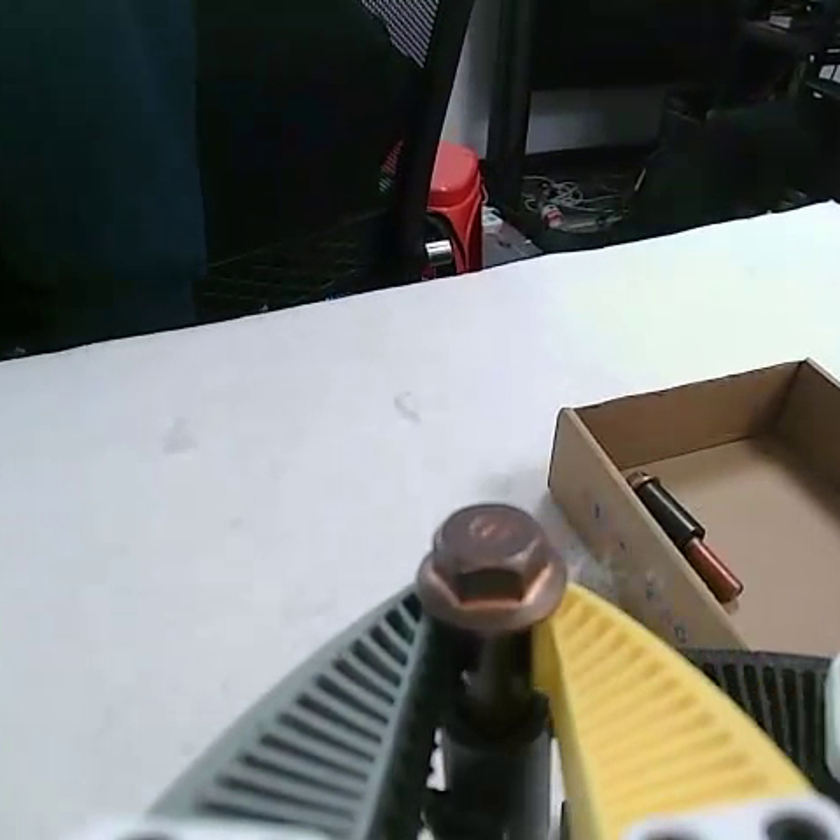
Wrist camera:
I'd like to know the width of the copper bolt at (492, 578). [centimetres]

Just about 1.9 centimetres.

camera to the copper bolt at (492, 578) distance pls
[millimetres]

105 millimetres from the camera.

